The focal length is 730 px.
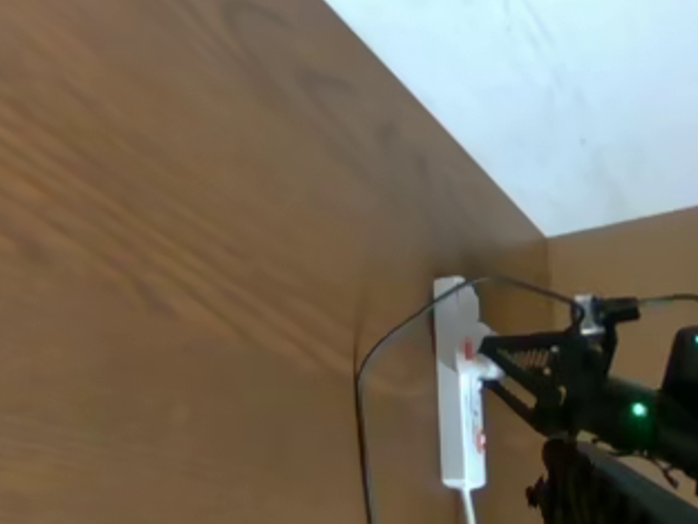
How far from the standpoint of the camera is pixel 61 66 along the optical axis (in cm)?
38.7

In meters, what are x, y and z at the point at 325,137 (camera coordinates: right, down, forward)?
(-0.022, -0.111, 0.646)

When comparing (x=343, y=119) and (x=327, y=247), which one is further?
(x=343, y=119)

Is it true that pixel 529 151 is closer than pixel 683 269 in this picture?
Yes

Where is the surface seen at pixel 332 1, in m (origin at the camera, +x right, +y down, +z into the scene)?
(-0.017, -0.253, 0.695)

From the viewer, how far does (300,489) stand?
52.0cm

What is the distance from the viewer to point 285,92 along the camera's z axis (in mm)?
596

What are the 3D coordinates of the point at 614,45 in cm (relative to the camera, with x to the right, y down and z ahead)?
(27.1, -22.4, 78.1)

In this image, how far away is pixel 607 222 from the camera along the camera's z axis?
1.180 metres

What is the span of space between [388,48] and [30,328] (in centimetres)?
53.3

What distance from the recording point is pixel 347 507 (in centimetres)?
57.2

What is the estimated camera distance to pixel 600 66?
80.8 cm

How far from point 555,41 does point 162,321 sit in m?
0.538

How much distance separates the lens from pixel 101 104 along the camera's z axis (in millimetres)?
411

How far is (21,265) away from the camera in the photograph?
1.130 ft

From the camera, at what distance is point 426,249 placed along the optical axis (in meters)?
0.799

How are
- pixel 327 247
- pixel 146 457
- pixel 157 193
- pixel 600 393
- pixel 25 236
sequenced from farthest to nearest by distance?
1. pixel 600 393
2. pixel 327 247
3. pixel 157 193
4. pixel 146 457
5. pixel 25 236

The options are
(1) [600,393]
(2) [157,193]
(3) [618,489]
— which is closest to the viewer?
(3) [618,489]

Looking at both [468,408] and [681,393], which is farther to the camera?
[468,408]

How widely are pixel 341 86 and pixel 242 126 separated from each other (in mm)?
183

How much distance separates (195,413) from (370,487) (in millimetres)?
218

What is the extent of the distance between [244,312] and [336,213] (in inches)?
6.64

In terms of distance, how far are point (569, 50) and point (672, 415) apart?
0.372m
